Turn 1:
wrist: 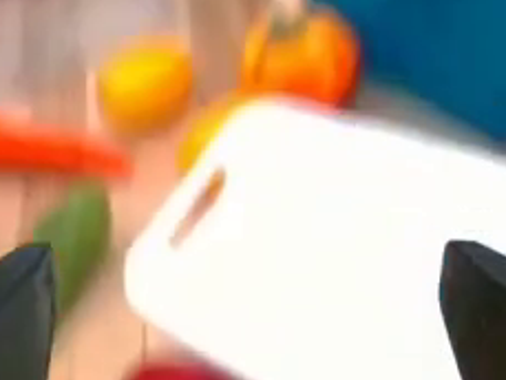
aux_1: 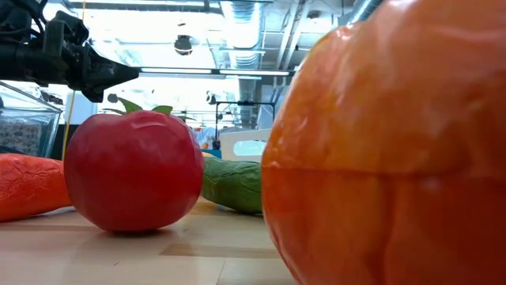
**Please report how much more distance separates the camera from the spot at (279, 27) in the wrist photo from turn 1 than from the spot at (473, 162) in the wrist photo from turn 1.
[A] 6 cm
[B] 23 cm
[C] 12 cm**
C

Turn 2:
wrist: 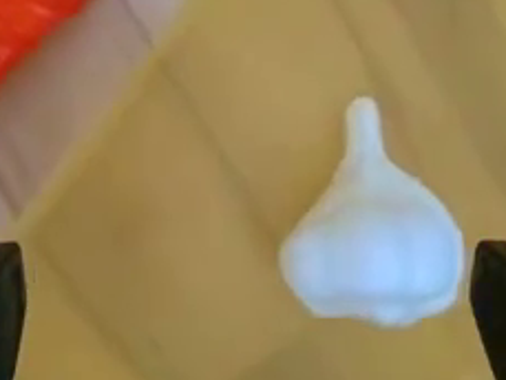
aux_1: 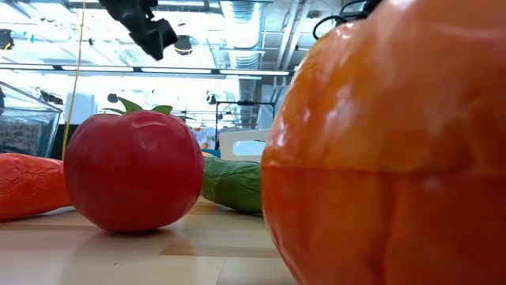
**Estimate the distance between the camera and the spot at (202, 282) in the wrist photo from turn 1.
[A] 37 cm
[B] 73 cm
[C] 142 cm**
A

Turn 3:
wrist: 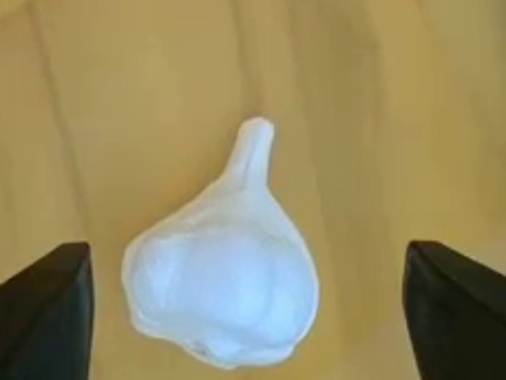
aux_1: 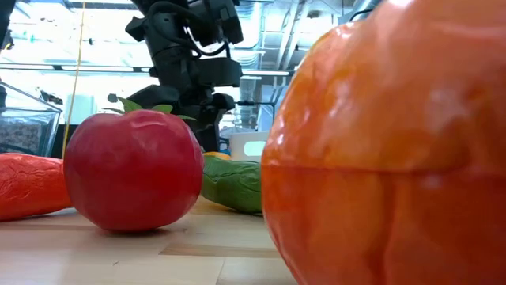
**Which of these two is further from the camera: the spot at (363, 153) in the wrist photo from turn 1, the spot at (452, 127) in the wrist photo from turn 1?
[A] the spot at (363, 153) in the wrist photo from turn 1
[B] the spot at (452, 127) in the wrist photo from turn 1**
B

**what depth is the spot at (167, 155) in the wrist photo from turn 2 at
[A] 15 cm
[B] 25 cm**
B

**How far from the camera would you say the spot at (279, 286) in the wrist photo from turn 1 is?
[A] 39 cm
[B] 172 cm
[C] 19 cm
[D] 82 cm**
A

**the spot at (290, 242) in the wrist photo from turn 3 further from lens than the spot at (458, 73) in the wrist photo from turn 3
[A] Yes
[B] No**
B

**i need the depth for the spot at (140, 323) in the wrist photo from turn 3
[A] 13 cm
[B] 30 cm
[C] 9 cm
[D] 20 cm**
D

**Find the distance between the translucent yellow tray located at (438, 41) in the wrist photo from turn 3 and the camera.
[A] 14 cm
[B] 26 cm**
B

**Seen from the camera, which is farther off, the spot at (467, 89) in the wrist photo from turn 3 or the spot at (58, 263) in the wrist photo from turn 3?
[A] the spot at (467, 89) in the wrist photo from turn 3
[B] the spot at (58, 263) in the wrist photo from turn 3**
A

